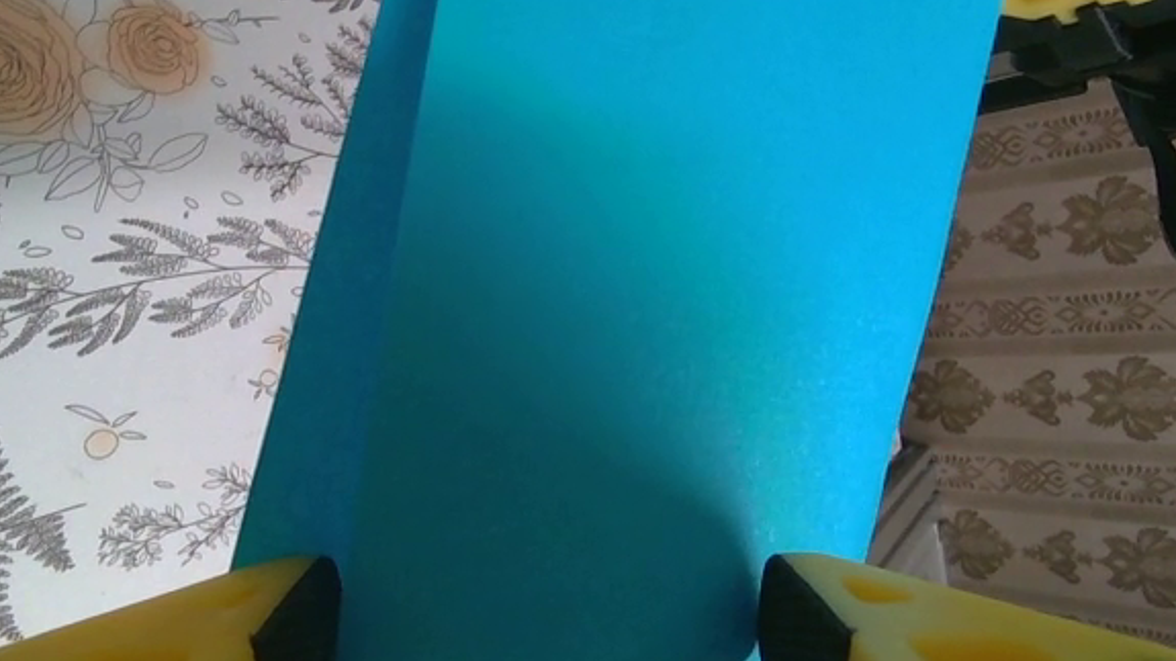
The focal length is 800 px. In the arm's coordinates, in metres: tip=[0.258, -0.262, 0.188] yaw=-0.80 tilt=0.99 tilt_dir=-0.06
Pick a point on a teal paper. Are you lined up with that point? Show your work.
Teal paper: pixel (602, 359)
Going straight down, the gripper lands at: (554, 589)
Gap right in the picture ≈ -0.001 m
Gap up in the picture ≈ 0.026 m
Picture right, in the arm's axes = (cos(yaw), sin(yaw)) = (cos(-0.80), sin(-0.80)) = (0.697, -0.717)
Picture up, in the arm's axes = (-sin(yaw), cos(yaw)) = (0.717, 0.697)
Move = gap right × picture right + gap up × picture up = -0.001 × (0.697, -0.717) + 0.026 × (0.717, 0.697) = (0.018, 0.019) m
New position = tip + move = (0.258, -0.262) + (0.018, 0.019) = (0.276, -0.243) m
Distance to move = √(0.018² + 0.019²) = 0.026 m
Lined up (within 0.02 m)? 0.026 ≥ 0.02, so no
